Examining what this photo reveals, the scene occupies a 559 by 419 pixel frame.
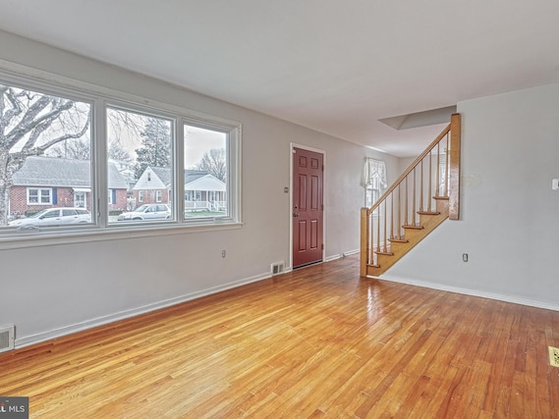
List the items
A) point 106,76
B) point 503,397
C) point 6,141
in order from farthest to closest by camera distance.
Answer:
1. point 106,76
2. point 6,141
3. point 503,397

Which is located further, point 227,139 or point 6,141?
point 227,139

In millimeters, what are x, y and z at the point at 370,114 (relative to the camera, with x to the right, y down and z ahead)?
(1349, -1410, 4382)

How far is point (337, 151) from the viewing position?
19.8 feet

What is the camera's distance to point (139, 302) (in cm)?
310

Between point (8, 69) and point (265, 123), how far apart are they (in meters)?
2.94

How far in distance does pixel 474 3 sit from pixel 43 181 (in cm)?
353

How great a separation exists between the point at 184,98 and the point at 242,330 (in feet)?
8.72

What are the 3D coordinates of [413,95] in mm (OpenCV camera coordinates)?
(1637, -1399, 3642)

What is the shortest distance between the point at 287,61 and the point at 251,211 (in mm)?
2162

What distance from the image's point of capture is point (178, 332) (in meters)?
2.68

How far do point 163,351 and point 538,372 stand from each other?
2.75m

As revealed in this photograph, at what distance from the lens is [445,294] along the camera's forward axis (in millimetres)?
3815

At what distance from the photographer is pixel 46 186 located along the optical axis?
8.26 feet

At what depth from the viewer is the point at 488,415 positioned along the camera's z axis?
1.67 m

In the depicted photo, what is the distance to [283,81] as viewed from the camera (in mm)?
3230

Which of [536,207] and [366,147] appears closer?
[536,207]

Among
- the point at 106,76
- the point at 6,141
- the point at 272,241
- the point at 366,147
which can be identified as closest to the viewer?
the point at 6,141

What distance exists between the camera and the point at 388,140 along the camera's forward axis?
6.32m

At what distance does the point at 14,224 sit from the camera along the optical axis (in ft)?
7.78

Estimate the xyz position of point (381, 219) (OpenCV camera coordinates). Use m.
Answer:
(2.69, 0.26, 7.81)

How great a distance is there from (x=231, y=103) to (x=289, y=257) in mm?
2597
